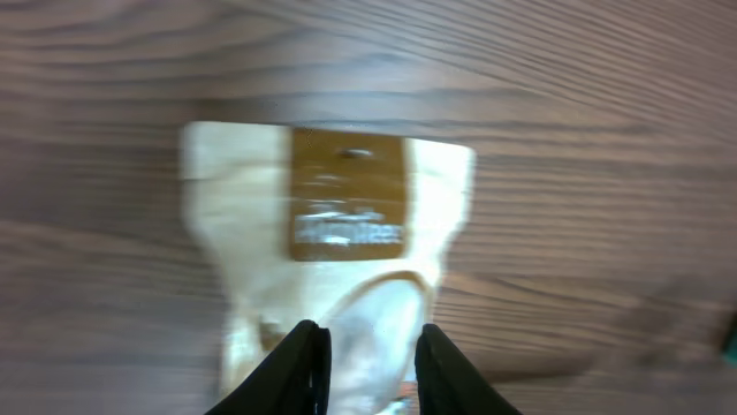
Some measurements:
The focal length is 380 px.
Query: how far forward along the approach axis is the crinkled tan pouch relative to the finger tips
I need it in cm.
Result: 9.5 centimeters
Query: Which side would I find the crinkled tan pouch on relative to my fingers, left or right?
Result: Left
